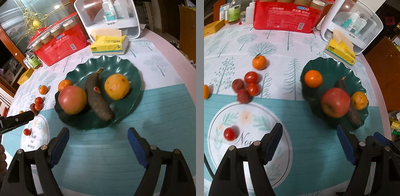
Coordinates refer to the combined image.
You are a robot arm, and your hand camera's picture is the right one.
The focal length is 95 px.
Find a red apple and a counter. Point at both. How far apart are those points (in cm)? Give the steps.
Red apple: pixel (335, 102), depth ≈ 18.3 cm
Counter: pixel (312, 144), depth ≈ 19.2 cm
Gap across the image ≈ 10.2 cm
Depth gap = 19.2 - 18.3 = 0.9 cm
Total distance = √(gap across the image² + depth gap²) = √(10.2² + 0.9²) = 10.2 cm
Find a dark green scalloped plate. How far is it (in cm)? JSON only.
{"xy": [358, 82], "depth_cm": 30.9}
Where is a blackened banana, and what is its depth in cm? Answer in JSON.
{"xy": [353, 113], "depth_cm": 22.2}
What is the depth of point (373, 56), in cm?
151.4
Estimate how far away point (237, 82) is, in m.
0.157
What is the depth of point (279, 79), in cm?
22.6
